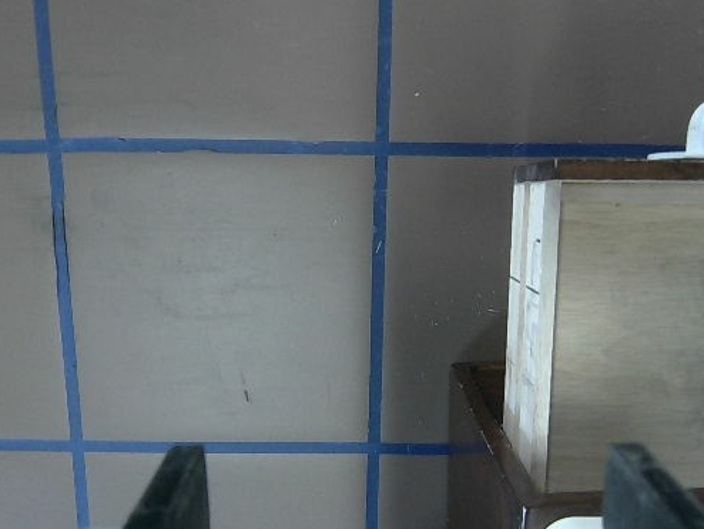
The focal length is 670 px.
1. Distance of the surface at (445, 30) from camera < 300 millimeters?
No.
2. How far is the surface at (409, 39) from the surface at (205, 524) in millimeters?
402 millimeters.
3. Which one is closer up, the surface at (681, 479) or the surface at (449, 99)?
The surface at (681, 479).
